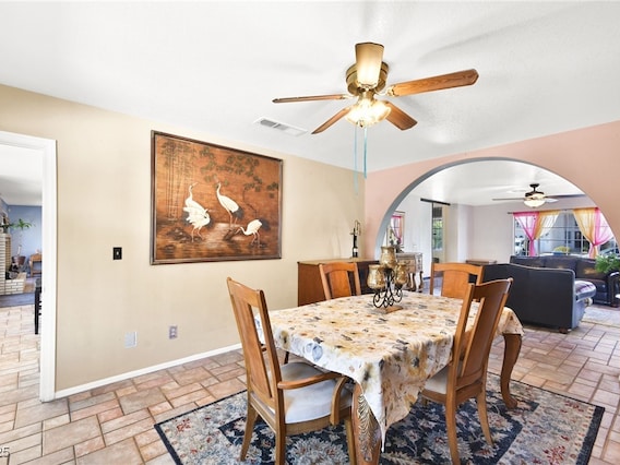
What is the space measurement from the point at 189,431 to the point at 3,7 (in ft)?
8.21

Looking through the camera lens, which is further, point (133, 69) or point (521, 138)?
point (521, 138)

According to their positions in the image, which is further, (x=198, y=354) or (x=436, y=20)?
(x=198, y=354)

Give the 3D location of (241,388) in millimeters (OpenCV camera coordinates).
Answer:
(-569, 1285, 2492)

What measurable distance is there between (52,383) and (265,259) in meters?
2.15

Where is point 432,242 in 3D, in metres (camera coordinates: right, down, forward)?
(3.58, 0.31, 9.11)

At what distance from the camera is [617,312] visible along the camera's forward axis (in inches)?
213

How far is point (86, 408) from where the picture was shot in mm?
2126

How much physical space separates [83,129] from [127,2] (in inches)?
56.1

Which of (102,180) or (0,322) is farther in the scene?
(0,322)

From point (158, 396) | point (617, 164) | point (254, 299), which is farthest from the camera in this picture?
point (617, 164)

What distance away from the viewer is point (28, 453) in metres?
1.66

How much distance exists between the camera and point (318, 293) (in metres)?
3.69

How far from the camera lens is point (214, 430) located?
6.31 ft

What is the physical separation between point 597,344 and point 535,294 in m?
0.80

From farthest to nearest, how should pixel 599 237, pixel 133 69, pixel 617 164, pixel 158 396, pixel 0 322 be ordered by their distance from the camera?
pixel 599 237 > pixel 0 322 > pixel 617 164 > pixel 158 396 > pixel 133 69

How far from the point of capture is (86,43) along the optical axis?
1.66m

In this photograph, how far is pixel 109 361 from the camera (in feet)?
8.21

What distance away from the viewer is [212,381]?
2.59 meters

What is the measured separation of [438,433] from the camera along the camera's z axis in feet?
6.41

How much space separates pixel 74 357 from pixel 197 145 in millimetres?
2110

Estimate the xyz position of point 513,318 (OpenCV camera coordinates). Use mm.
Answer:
(1390, 588, 2155)

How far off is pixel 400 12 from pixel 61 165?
256 cm
